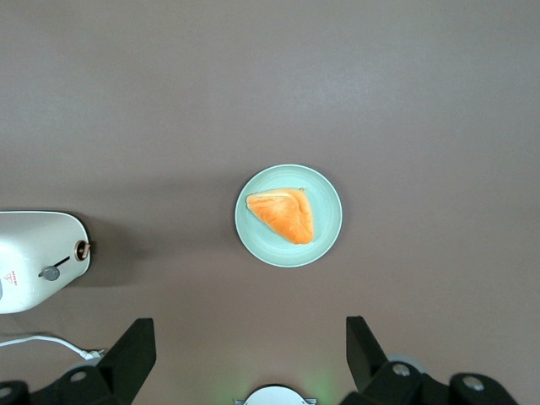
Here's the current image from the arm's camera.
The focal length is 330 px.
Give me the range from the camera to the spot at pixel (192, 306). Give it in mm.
676 mm from the camera.
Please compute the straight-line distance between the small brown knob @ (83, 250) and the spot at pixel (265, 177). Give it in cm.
Roughly 36.6 cm.
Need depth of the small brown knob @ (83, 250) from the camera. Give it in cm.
Approximately 60.5 cm.
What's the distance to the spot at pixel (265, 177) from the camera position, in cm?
I'd estimate 60.7 cm.
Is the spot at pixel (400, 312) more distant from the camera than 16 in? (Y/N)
Y
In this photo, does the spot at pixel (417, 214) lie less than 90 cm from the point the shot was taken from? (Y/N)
Y
